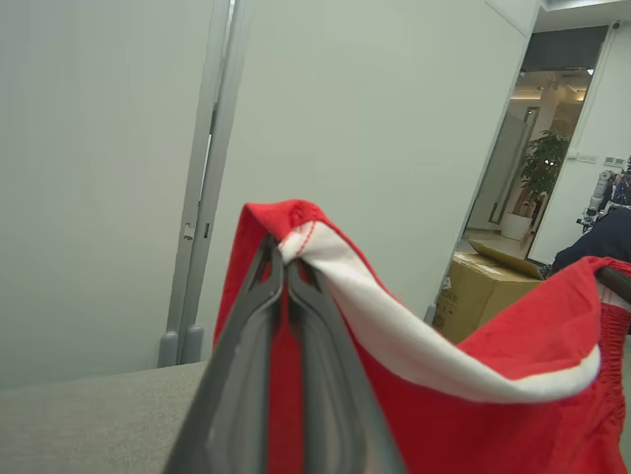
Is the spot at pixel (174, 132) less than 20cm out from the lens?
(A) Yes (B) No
(B) No
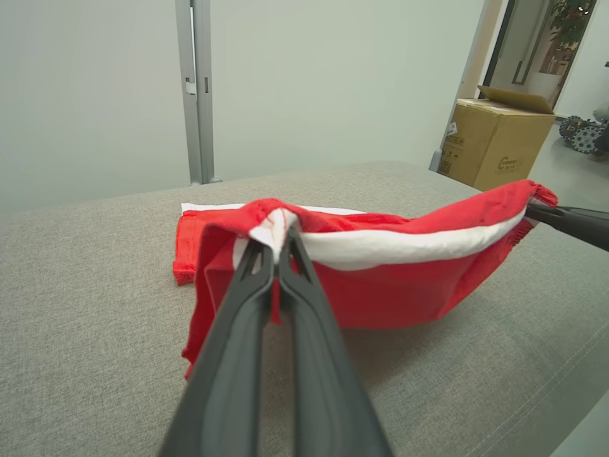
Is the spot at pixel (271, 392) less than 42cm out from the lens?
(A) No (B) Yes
(B) Yes
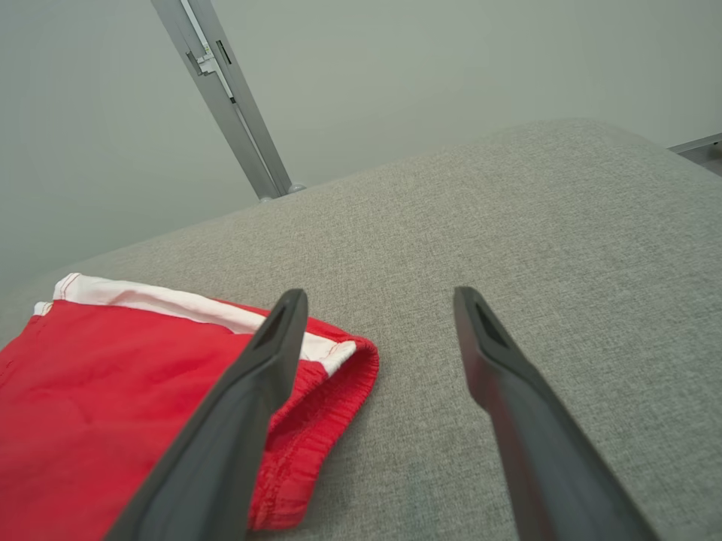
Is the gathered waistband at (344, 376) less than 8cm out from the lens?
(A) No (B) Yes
(A) No
